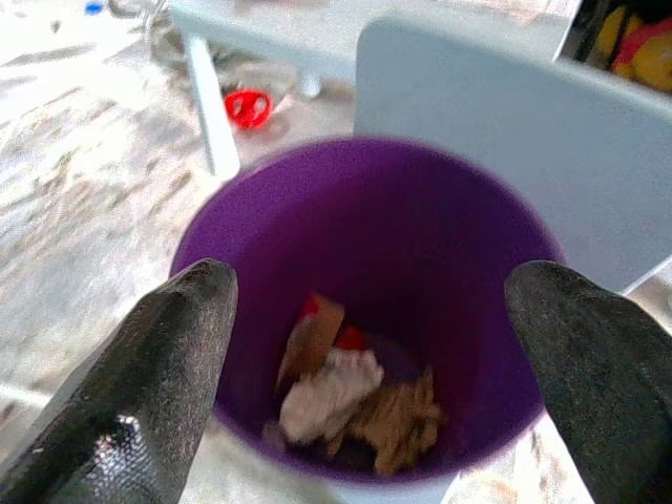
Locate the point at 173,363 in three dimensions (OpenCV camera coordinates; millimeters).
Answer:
(-24, 17, 64)

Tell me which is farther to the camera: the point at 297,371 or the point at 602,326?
the point at 297,371

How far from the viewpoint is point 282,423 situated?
1.506 ft

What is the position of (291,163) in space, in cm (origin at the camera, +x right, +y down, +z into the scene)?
(-3.8, -7.4, 36.9)

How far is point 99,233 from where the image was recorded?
1.078m

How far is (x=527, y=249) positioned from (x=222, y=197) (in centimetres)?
24.7

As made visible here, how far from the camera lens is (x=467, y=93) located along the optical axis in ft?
1.365

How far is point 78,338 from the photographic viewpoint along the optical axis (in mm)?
913

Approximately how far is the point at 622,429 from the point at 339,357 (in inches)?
19.17

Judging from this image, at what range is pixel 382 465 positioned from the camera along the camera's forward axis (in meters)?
0.455

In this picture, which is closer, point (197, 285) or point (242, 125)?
point (197, 285)

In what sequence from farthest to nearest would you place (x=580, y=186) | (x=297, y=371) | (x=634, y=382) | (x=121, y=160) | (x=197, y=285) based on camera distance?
(x=121, y=160) > (x=297, y=371) > (x=580, y=186) > (x=197, y=285) > (x=634, y=382)

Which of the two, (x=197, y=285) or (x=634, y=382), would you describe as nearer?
(x=634, y=382)

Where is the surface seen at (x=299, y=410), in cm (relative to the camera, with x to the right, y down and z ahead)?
(-3.9, 17.7, 46.5)

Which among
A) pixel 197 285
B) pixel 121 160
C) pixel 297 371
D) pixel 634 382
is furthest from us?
pixel 121 160

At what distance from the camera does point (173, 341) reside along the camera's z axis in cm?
6.6

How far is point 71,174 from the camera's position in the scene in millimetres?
1205

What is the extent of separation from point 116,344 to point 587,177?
42.9 centimetres

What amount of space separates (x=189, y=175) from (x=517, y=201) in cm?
103.4

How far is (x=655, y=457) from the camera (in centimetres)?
6.0

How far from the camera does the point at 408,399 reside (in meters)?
0.508

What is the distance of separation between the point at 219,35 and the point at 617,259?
764 millimetres

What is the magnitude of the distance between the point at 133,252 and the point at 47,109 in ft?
2.428
